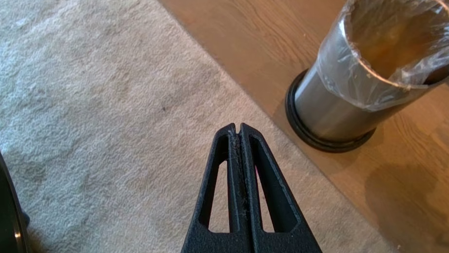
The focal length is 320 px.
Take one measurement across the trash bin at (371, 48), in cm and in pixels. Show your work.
Physical size: about 18.3 cm
Opposite edges: (342, 8), (411, 101)
Apparent size = sqrt((411 - 342)^2 + (101 - 8)^2) = 116 px
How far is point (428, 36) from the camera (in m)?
0.551
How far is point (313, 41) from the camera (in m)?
0.872
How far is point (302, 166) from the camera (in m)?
0.761
